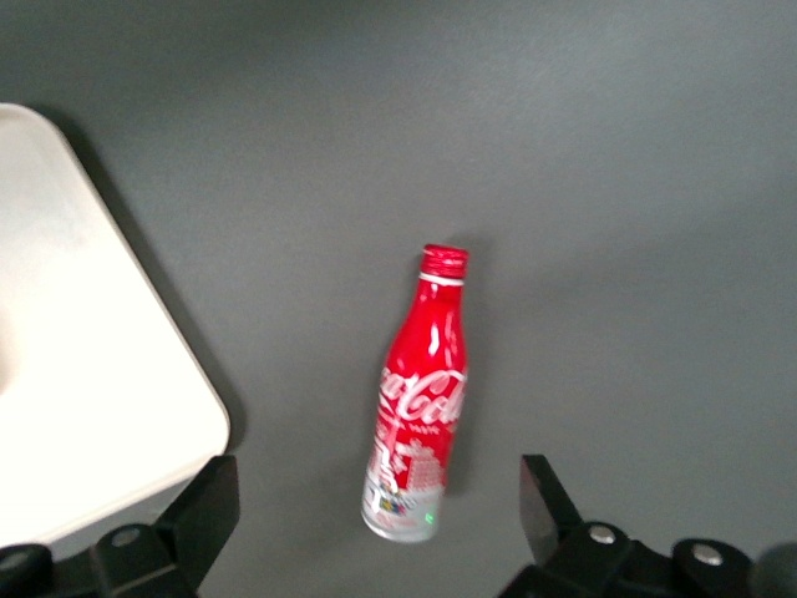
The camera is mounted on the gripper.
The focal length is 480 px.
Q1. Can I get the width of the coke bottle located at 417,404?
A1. roughly 0.050 meters

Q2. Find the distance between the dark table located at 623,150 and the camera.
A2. roughly 0.301 meters

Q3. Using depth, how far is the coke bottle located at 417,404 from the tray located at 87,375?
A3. roughly 0.226 meters

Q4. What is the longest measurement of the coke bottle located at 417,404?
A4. roughly 0.185 meters

